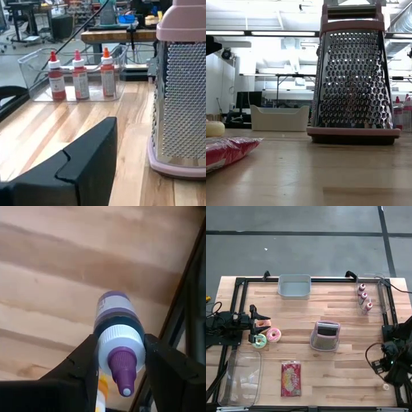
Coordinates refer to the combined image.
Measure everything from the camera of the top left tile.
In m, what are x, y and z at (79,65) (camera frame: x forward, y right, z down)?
(0.642, -0.053, -0.091)

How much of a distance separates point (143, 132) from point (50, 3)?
4389mm

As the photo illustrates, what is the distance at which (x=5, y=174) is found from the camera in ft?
1.379

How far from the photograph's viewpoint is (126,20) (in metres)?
2.058

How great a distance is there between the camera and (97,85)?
0.669m

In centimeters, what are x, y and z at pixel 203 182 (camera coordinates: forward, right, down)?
(34.0, 13.6, 10.8)

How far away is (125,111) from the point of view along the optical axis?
1.907ft

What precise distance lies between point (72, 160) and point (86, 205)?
1.2cm

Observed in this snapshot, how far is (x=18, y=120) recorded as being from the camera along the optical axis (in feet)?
1.959

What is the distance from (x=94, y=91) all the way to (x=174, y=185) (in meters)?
0.374

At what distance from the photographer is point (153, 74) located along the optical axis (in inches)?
28.74

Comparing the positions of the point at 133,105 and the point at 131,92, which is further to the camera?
the point at 131,92

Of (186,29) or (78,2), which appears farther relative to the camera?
(78,2)

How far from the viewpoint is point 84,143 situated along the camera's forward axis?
83mm

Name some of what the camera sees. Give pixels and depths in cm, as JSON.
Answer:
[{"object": "pink grater", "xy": [187, 79], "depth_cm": 30.8}]

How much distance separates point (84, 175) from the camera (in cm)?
6.6

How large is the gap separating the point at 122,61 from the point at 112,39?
1240 mm
